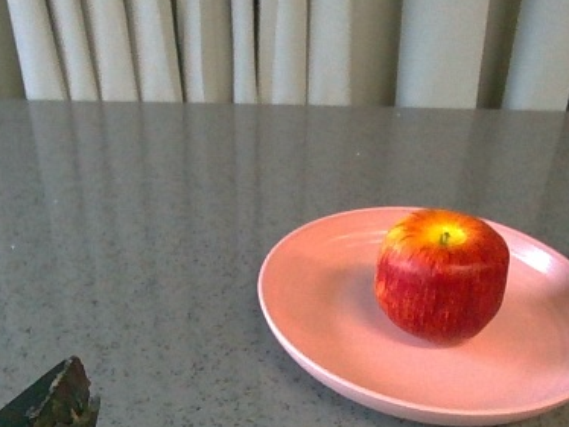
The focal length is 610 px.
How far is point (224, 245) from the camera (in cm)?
44.7
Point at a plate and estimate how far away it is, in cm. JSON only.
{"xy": [537, 357], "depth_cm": 32.9}
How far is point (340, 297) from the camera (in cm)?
37.6
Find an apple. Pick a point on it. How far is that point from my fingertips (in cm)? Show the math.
Where the fingertips would meet: pixel (331, 365), depth ≈ 10.2 cm
Apple: pixel (441, 263), depth ≈ 30.3 cm
Forward = object depth − fingertip depth = 30.3 − 10.2 = 20.1 cm
Right of the fingertips ≈ 7.3 cm
Down from the fingertips ≈ -0.8 cm
Distance = √(forward² + right² + down²) = √(20.1² + 7.3² + (-0.8)²) = 21.4 cm
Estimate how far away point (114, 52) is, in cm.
72.4
